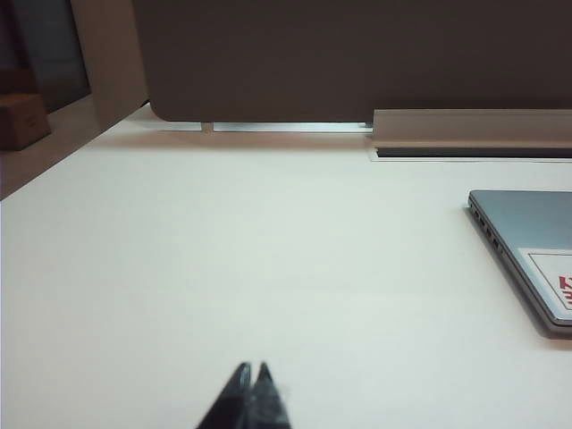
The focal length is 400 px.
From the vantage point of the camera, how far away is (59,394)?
0.275m

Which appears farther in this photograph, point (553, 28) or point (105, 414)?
point (553, 28)

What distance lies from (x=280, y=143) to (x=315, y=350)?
0.486m

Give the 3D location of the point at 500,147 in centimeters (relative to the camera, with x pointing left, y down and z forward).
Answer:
(-35.2, -11.5, 69.3)

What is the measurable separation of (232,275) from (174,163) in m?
0.327

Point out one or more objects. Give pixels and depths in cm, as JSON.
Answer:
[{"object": "brown block", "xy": [20, 121], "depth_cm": 277.6}]

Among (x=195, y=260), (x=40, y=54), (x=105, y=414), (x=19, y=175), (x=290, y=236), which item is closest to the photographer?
(x=105, y=414)

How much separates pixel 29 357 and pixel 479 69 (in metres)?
0.729

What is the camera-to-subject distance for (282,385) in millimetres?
280

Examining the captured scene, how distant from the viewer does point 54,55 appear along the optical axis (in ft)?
11.292

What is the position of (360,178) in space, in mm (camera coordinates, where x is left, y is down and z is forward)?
(-97, -54, 588)

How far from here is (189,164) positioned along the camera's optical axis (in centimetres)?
64.3

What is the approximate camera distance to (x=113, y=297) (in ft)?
1.196

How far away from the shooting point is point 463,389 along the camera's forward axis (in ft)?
0.903

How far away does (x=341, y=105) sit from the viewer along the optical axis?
73.5 cm

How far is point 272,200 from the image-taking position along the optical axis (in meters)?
0.530

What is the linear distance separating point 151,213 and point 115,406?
27.4 centimetres

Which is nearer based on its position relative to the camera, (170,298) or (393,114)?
(170,298)
